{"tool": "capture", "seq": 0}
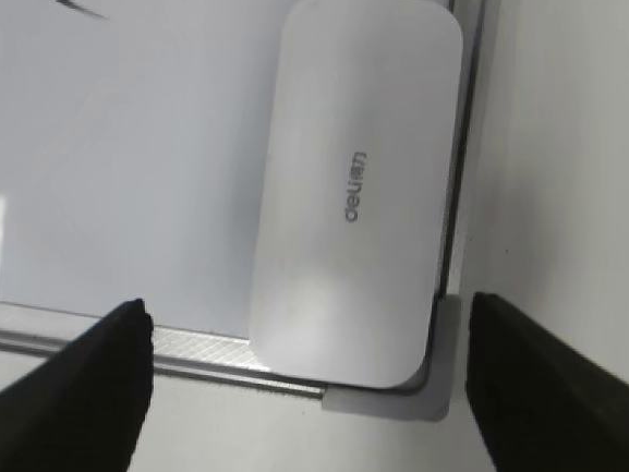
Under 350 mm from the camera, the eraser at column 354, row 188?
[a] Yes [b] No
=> [a]
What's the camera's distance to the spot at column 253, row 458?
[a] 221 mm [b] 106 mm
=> [a]
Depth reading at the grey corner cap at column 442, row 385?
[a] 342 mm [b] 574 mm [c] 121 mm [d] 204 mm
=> [d]
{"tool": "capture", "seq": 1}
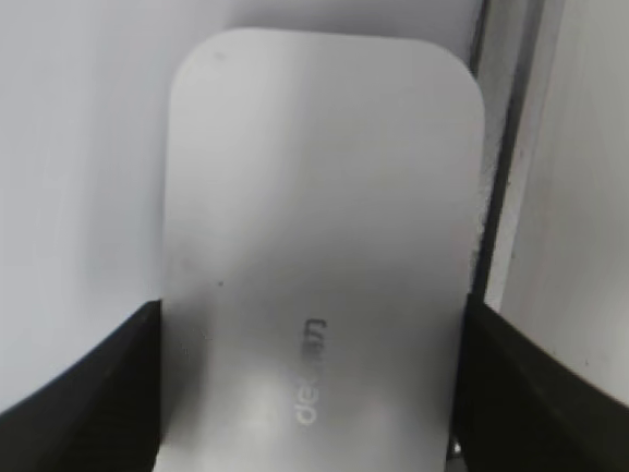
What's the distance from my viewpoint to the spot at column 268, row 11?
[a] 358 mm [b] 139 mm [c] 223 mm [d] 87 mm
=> [b]
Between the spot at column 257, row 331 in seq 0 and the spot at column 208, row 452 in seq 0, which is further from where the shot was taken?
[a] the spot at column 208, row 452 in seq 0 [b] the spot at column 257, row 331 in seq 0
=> [a]
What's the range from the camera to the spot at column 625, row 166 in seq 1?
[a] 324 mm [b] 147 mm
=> [b]
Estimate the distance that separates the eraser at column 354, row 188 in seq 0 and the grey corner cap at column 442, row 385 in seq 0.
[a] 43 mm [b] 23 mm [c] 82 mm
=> [c]
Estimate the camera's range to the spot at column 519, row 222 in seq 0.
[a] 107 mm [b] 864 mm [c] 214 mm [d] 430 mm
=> [c]
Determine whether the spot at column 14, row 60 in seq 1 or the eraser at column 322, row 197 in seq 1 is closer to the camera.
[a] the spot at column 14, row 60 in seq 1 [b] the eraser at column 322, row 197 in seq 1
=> [b]
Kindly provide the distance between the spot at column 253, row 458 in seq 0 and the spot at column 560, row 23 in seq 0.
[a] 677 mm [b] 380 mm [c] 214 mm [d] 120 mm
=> [c]
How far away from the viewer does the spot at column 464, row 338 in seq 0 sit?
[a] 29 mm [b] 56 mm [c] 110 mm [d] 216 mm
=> [d]
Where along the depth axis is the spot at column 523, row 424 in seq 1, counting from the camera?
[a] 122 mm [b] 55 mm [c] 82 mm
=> [c]
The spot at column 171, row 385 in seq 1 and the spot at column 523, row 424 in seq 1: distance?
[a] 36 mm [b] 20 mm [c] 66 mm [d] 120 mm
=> [c]
